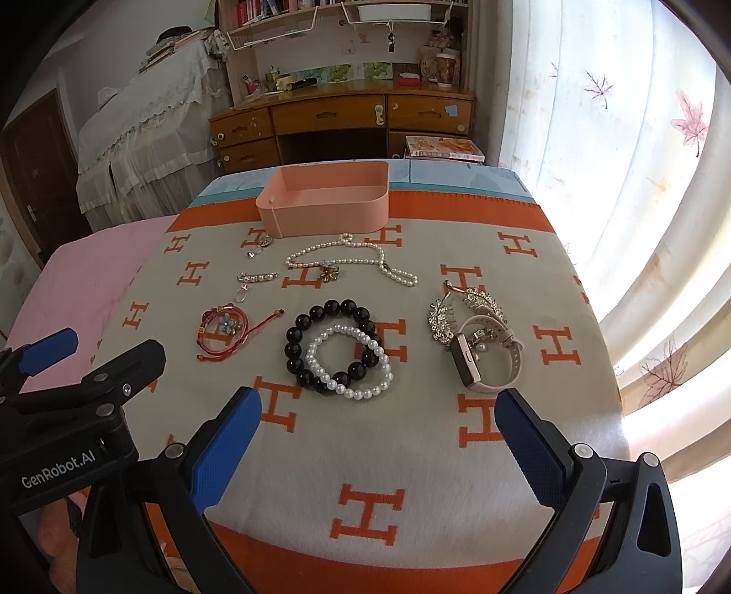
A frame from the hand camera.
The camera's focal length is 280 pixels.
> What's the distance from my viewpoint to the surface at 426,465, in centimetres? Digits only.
18.5
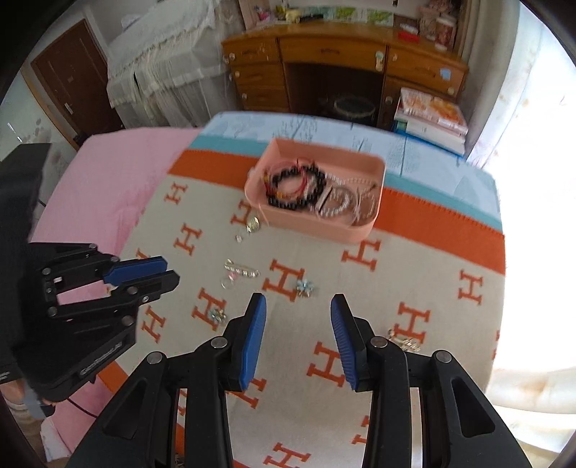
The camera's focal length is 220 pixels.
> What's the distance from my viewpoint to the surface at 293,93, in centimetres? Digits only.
104.1
